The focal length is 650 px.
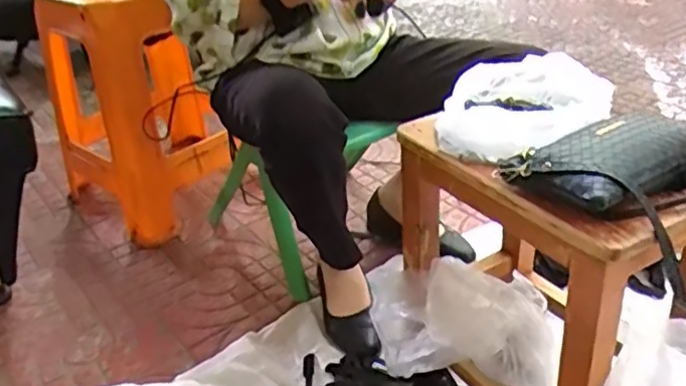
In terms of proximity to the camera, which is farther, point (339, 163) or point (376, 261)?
point (376, 261)

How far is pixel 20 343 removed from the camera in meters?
1.11

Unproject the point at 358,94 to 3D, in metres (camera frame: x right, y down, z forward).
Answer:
(0.026, -0.163, 1.080)

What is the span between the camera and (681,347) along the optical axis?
694 mm

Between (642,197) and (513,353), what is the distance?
28.7 centimetres

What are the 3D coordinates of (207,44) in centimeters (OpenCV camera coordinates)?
(-20.1, -22.1, 96.5)

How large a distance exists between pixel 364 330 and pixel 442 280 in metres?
0.24

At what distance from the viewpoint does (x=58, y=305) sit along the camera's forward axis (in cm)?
115.9

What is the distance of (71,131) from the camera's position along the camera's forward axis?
1.36m

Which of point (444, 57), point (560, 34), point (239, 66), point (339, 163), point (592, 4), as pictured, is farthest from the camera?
point (592, 4)

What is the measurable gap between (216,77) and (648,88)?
116.4cm

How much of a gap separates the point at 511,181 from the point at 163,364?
657 mm

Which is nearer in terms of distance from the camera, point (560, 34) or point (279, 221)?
point (279, 221)

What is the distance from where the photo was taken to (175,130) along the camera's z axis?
4.884ft

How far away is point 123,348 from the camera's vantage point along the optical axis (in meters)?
1.05

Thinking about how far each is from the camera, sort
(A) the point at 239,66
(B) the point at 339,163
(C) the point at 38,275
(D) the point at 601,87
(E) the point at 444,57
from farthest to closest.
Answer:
(C) the point at 38,275, (E) the point at 444,57, (A) the point at 239,66, (B) the point at 339,163, (D) the point at 601,87

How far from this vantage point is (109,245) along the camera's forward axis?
1.26 metres

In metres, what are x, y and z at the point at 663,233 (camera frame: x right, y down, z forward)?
(0.283, 0.036, 0.574)

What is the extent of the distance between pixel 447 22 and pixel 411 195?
5.092ft

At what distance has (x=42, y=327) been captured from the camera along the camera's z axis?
3.699 feet

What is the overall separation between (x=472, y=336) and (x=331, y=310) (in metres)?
0.33

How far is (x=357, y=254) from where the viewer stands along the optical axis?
37.34 inches

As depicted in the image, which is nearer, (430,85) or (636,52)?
(430,85)
